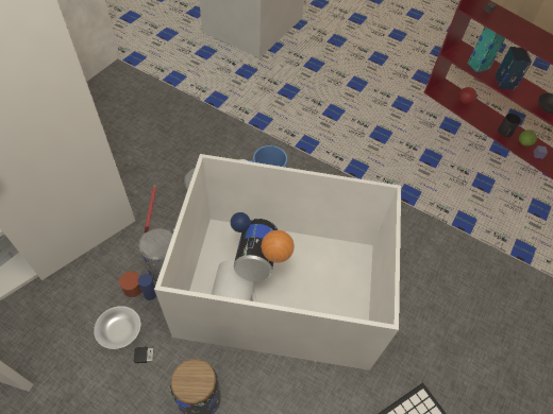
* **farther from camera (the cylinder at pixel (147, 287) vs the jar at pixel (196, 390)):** the cylinder
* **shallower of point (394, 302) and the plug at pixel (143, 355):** point (394, 302)
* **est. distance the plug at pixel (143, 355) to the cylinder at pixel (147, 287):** 131 mm
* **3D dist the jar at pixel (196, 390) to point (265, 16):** 1946 mm
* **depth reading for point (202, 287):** 1014 mm
